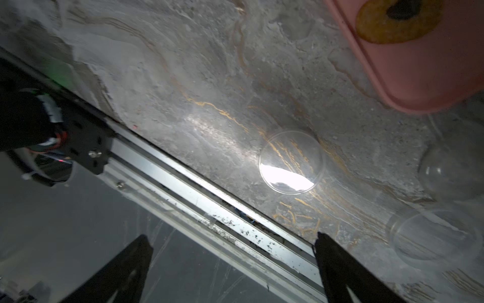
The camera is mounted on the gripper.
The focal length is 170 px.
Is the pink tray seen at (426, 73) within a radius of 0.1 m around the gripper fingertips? Nope.
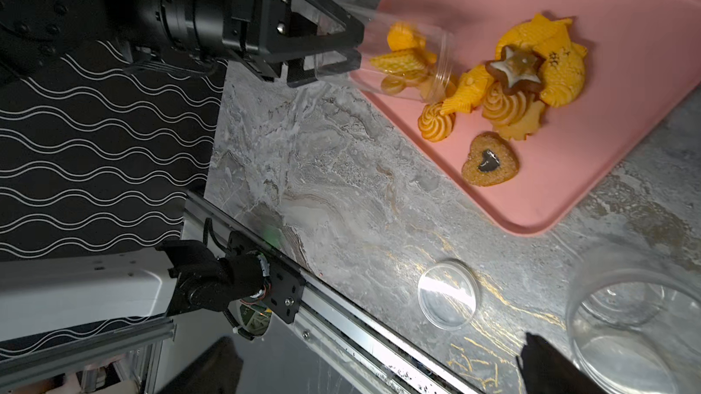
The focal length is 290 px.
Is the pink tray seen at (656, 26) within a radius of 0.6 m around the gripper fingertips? Yep.
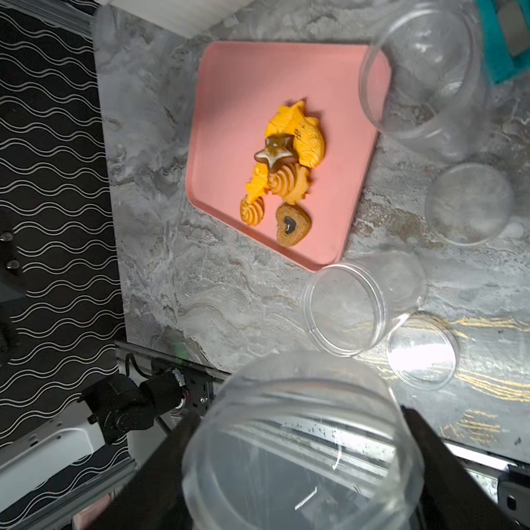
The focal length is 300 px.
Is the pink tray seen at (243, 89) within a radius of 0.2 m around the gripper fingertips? Nope.
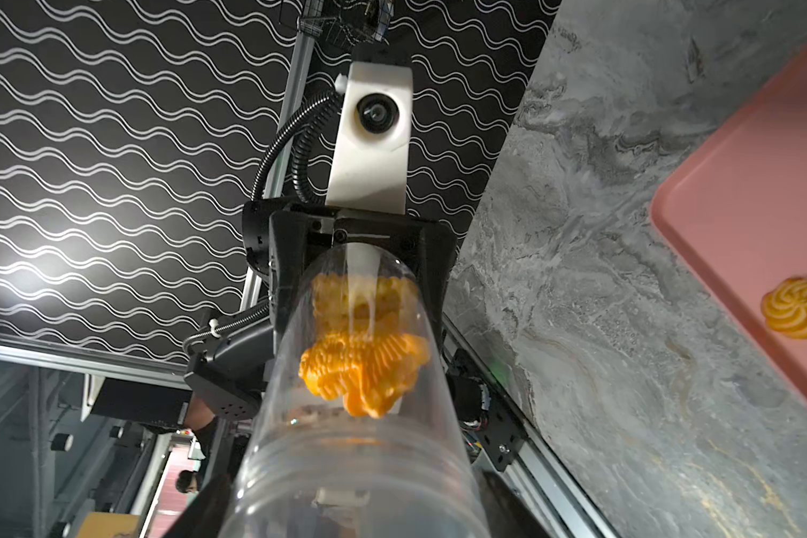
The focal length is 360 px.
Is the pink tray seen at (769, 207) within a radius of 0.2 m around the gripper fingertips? Nope.
